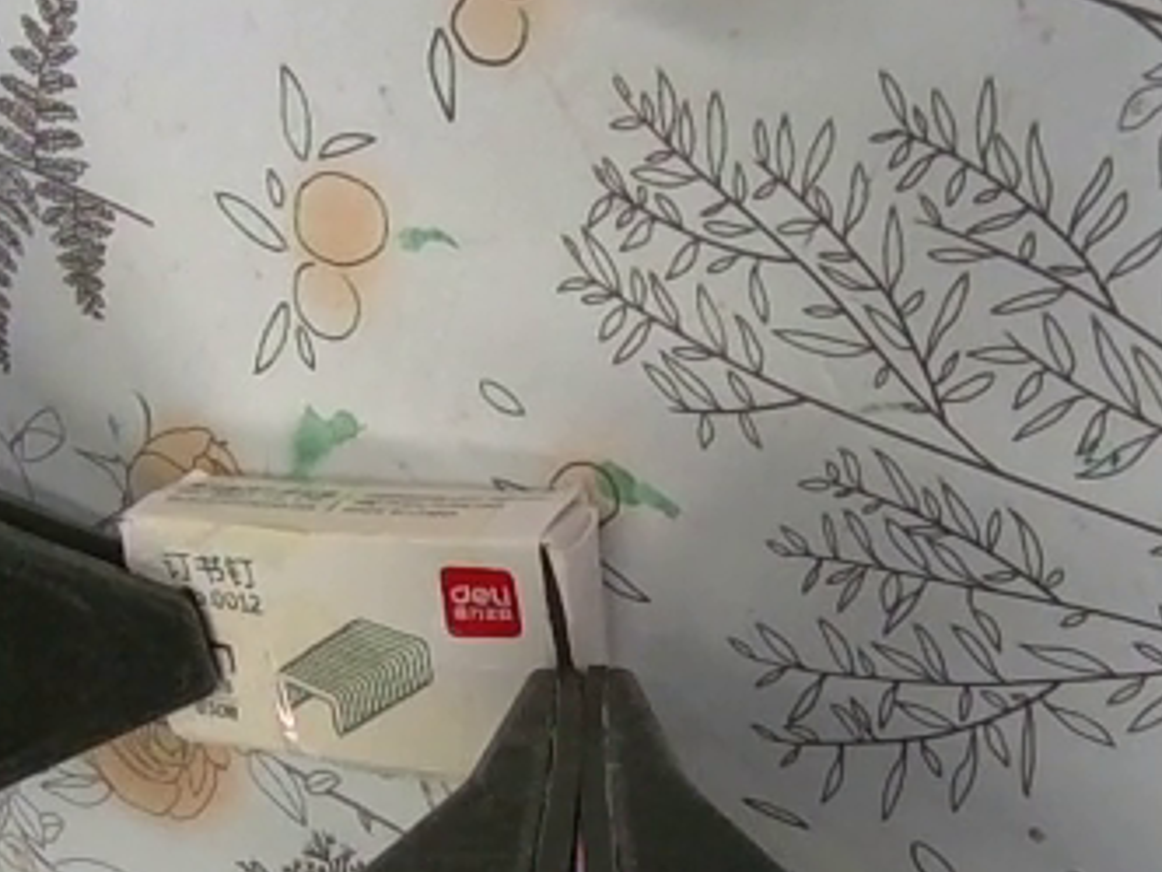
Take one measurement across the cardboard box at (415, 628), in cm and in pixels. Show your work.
Physical size ~ 4.7 cm
Endpoints: (207, 619), (602, 637)
Size in the image = sqrt((602 - 207)**2 + (637 - 619)**2) = 395 px
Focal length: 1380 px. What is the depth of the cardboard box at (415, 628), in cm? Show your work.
Distance = focal length * physical size / size in the image = 1380 * 4.7 / 395 = 16.4 cm
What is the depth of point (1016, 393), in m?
0.135
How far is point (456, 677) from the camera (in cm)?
15.4
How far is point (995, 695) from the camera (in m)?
0.144
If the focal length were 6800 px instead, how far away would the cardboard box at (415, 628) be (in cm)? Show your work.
Distance = focal length * physical size / size in the image = 6800 * 4.7 / 395 = 80.9 cm
